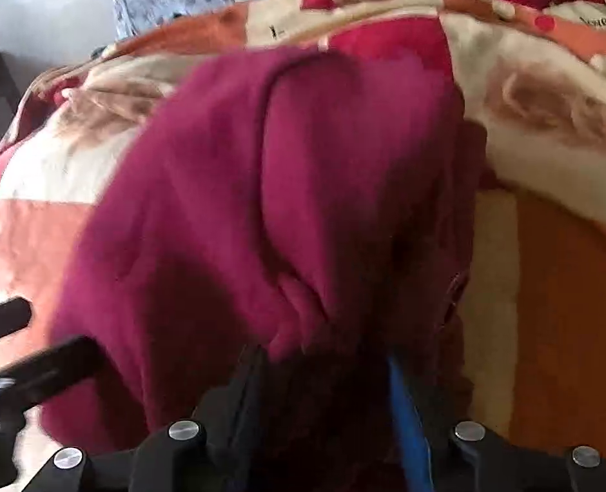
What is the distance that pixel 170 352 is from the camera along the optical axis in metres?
0.128

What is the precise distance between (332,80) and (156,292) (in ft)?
0.375

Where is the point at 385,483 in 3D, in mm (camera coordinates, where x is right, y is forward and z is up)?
(30, 128, -89)

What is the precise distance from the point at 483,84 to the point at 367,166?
23.3 cm

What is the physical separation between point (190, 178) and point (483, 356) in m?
0.143

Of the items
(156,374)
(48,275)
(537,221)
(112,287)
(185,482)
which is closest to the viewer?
(185,482)

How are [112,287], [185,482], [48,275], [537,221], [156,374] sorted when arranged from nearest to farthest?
[185,482], [156,374], [112,287], [537,221], [48,275]

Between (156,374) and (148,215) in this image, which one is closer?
(156,374)

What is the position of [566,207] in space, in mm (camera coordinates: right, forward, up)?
(131, 166, 20)

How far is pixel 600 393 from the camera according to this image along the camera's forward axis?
0.418 ft

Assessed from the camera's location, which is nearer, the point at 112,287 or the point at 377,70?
the point at 112,287

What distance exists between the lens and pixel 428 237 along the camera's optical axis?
134 millimetres

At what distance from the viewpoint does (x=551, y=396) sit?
132 mm

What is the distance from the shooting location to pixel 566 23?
357 millimetres

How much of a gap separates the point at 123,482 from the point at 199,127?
0.491 feet

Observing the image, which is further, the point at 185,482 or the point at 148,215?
the point at 148,215

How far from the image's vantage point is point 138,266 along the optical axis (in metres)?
0.148

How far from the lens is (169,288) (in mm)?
140

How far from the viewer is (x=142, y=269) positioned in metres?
0.146

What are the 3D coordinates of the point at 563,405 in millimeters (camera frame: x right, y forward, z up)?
(107, 129, -66)

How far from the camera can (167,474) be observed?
6.1 cm

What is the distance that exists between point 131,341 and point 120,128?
0.301m

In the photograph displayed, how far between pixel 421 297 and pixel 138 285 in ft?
0.334
